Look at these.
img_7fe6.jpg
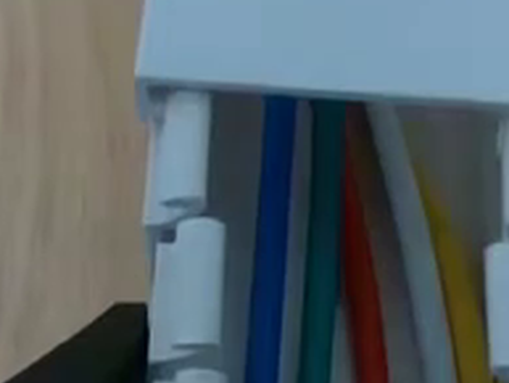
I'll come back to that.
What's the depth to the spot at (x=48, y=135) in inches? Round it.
6 inches
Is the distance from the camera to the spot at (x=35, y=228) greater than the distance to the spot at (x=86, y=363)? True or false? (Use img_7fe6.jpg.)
true
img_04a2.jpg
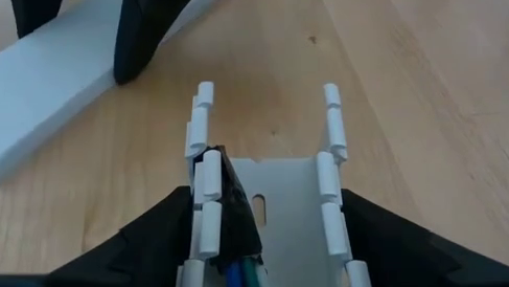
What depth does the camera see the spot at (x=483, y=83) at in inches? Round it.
7 inches
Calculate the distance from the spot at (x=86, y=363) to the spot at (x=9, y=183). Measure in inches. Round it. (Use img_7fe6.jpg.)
2 inches
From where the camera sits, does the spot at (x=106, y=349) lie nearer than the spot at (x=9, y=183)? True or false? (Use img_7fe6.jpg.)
true
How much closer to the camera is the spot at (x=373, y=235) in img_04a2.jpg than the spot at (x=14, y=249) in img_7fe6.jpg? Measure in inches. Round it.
2 inches
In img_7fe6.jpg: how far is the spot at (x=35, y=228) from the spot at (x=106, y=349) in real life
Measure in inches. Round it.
2 inches
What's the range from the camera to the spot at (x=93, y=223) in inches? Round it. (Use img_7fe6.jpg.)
5 inches
